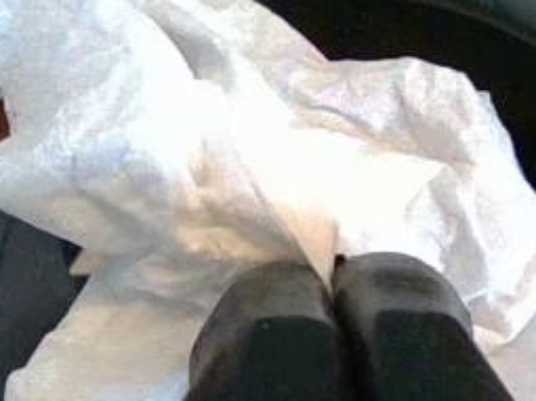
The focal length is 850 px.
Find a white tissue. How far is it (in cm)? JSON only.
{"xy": [188, 139], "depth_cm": 10.1}
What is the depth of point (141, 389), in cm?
10.9
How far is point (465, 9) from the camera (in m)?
0.368
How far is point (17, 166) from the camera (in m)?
0.104
